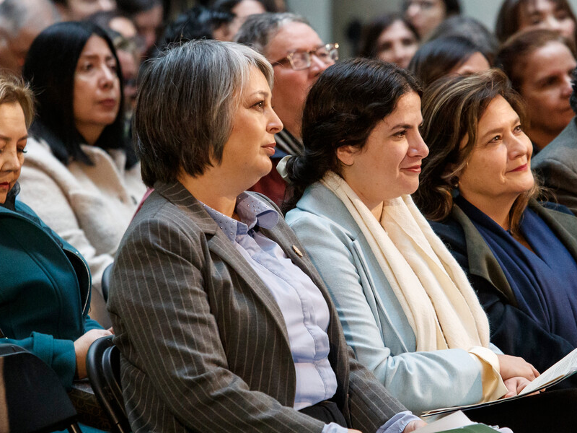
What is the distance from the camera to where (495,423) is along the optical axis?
3821 millimetres

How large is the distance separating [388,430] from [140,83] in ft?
3.17

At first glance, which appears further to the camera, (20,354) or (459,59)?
(459,59)

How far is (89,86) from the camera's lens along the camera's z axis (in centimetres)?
664

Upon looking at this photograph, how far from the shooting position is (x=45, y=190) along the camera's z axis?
5.89 metres

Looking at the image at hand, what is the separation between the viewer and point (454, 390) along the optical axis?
12.1 feet

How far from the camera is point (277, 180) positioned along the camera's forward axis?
5.30 m

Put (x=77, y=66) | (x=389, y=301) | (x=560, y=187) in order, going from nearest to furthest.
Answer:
(x=389, y=301)
(x=560, y=187)
(x=77, y=66)

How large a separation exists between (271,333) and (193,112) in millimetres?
525

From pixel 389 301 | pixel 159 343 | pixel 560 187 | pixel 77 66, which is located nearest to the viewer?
pixel 159 343

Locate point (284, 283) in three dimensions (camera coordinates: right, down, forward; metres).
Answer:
(-0.01, 0.15, 3.39)

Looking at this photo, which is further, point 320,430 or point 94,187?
point 94,187

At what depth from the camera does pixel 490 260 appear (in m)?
4.54

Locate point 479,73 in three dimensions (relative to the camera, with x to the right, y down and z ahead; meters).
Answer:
(0.64, -0.47, 4.97)

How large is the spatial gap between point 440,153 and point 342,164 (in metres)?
0.67

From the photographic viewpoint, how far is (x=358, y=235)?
4093 millimetres

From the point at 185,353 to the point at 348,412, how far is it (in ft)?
2.38

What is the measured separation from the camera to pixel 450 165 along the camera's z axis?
15.8ft

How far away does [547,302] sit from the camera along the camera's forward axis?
4.57m

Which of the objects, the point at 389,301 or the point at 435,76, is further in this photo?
the point at 435,76

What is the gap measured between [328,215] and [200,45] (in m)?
0.89

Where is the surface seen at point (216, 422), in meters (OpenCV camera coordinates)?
(-0.14, 0.40, 2.91)

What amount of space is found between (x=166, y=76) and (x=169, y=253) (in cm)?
50
